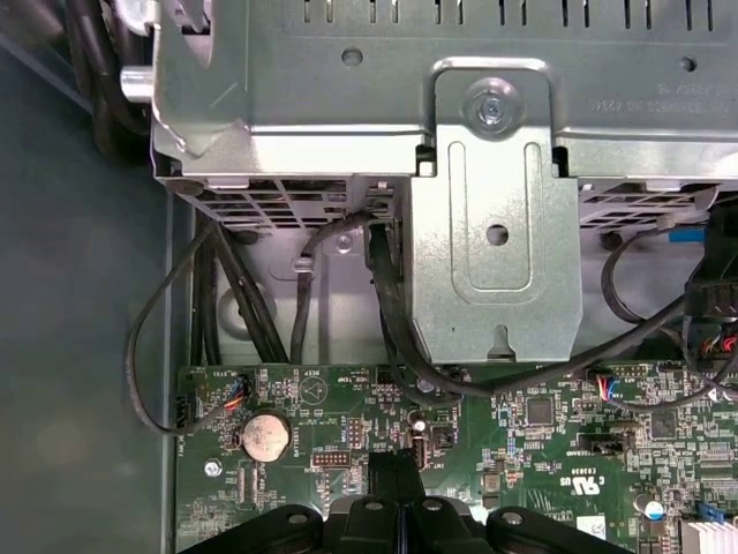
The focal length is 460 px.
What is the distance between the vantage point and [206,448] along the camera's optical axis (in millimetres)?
201

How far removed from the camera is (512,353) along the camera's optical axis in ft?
0.415

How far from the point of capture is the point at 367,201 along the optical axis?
161 mm

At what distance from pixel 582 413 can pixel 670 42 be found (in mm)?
151

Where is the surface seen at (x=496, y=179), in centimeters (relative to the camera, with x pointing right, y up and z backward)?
(3.7, 2.9, -13.0)

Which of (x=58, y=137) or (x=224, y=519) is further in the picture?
(x=224, y=519)

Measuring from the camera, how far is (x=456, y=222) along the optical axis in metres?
0.128

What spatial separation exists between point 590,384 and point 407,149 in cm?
14.7

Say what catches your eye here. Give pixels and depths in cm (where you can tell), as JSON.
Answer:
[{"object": "round coin battery", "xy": [265, 436], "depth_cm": 19.6}, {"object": "cables", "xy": [130, 356]}, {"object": "green motherboard", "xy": [519, 427], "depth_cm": 20.6}]

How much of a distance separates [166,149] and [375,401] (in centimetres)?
13.3

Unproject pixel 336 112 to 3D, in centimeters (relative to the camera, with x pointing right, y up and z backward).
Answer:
(-0.9, 4.8, -13.0)

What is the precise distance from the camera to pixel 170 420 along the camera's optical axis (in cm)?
19.6

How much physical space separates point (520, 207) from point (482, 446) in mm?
122

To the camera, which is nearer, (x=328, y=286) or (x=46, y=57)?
(x=46, y=57)

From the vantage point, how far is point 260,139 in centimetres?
13.0

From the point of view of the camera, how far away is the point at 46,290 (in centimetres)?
12.3

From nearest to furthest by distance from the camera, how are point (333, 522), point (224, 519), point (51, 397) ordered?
point (333, 522) < point (51, 397) < point (224, 519)

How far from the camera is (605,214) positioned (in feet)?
0.611
